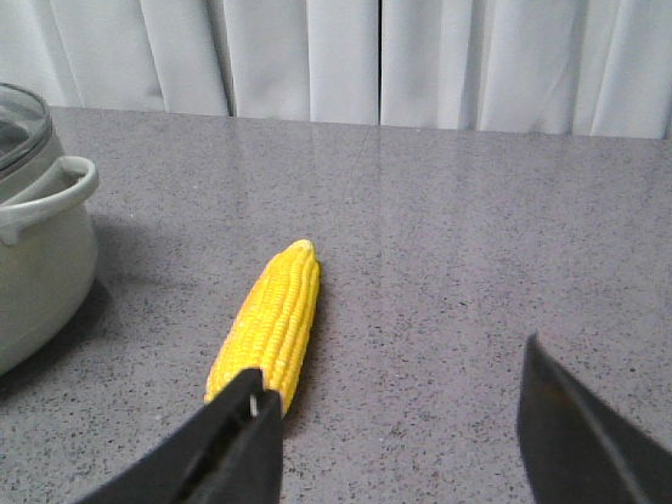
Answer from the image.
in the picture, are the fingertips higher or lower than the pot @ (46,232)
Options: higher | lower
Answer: lower
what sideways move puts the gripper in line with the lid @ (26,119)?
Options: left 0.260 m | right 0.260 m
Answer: left 0.260 m
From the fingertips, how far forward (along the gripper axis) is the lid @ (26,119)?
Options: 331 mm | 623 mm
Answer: 331 mm
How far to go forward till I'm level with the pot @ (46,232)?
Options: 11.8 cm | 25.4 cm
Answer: 25.4 cm
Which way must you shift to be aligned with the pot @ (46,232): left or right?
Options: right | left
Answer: left
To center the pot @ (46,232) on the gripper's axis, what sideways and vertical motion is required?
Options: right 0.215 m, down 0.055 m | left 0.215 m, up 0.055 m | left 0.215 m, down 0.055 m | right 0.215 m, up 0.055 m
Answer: left 0.215 m, down 0.055 m
